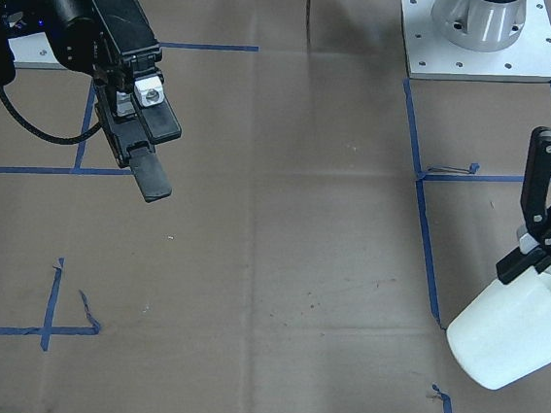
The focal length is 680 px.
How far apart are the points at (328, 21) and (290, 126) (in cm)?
22.3
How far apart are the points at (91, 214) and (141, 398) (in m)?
0.274
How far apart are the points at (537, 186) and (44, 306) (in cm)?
65.5
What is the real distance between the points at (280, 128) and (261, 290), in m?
0.266
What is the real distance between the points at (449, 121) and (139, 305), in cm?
53.6
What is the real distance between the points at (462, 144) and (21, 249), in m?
0.644
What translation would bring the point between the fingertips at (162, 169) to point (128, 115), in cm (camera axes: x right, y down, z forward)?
-3.2, -4.4, 2.7
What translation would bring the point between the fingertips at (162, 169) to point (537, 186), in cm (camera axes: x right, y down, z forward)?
25.2, 1.6, -5.9
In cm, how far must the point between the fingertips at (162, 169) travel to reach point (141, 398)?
40.7
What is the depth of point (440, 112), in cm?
104.3
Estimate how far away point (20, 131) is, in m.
0.984
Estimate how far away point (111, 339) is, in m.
0.838
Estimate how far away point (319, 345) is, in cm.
84.9
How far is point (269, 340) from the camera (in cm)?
84.6
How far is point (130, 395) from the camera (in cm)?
80.5
